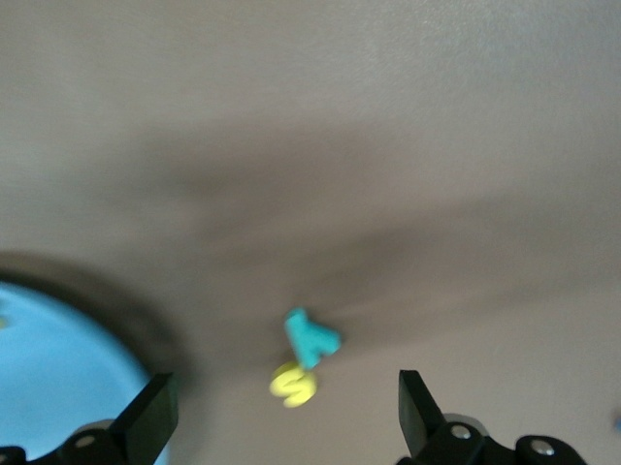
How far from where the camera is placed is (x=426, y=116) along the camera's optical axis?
0.171 meters

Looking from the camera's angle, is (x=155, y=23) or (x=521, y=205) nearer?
(x=155, y=23)

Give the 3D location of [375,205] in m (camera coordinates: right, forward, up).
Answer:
(0.031, 0.186, 0.015)

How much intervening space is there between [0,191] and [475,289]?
9.81 inches

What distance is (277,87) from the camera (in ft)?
0.550

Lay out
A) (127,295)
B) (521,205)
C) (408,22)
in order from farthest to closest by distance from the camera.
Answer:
(127,295)
(521,205)
(408,22)

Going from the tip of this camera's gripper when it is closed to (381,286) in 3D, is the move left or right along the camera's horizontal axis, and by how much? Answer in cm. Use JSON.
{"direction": "right", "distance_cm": 4.7}

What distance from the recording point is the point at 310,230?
0.626ft

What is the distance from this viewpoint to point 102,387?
0.732 ft

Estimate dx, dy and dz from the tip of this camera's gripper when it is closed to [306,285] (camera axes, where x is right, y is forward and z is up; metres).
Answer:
(0.006, 0.038, 0.036)

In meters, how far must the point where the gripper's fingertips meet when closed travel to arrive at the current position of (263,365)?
0.061

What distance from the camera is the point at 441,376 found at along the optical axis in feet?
0.725

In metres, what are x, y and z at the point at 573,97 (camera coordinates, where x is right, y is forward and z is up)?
(0.116, 0.166, 0.062)

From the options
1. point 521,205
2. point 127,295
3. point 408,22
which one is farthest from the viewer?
point 127,295

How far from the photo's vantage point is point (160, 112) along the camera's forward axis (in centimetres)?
17.2

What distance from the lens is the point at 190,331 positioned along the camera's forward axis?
0.213m

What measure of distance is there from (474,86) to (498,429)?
205 mm

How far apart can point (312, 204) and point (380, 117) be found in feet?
0.170

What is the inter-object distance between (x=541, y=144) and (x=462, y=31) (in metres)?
0.064

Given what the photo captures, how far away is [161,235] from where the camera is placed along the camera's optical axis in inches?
7.62

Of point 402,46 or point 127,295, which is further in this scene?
point 127,295

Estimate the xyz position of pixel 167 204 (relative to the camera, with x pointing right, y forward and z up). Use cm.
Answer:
(-7.3, 18.8, 1.6)

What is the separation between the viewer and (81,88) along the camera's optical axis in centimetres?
16.9

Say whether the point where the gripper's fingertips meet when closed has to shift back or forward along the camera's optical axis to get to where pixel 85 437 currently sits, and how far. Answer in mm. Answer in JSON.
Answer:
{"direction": "back", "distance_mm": 61}

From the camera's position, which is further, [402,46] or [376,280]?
[376,280]

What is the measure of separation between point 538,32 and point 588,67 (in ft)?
0.092

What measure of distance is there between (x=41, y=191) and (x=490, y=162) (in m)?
0.221
